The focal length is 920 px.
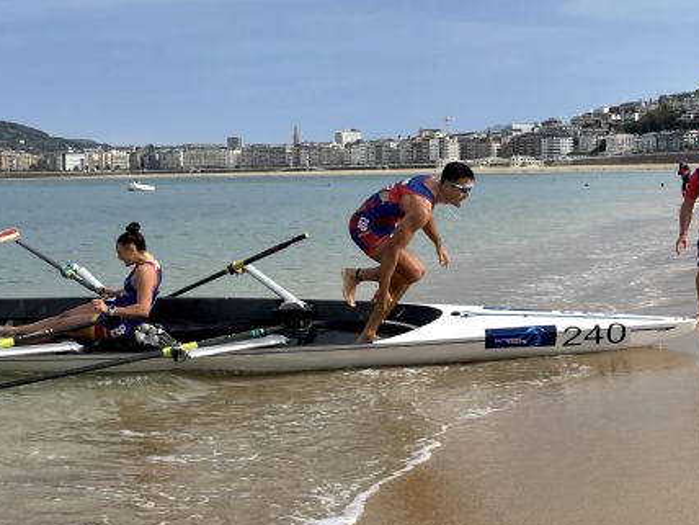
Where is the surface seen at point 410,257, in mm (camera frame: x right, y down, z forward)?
(474, -37, 7117)

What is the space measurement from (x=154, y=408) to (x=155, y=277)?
51.7 inches

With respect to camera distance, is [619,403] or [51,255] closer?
[619,403]

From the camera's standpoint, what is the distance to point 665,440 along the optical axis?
176 inches

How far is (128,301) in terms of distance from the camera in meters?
7.16

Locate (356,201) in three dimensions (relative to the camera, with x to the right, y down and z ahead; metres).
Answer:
(0.51, -4.13, 63.03)

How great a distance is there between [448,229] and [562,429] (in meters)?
22.4

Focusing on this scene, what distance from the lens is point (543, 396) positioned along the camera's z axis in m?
5.65

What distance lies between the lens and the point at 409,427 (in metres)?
5.16

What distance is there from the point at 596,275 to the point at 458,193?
23.0ft

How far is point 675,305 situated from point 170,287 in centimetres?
864

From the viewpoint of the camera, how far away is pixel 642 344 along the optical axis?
6829 millimetres

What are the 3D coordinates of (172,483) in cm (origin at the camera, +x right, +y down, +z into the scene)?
(-84, 105, 436)

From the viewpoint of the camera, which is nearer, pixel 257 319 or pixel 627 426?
pixel 627 426

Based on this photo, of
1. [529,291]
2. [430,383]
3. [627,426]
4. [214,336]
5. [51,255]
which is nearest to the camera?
[627,426]

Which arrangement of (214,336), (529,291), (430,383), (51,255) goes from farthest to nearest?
(51,255) > (529,291) > (214,336) > (430,383)

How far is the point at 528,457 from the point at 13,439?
3001 mm

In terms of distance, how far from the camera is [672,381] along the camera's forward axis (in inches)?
227

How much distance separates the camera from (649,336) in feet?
22.3

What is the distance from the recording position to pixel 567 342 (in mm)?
6746

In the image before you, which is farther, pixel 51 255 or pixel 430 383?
pixel 51 255

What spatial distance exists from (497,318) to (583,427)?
7.07ft

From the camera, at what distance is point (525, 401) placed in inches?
219
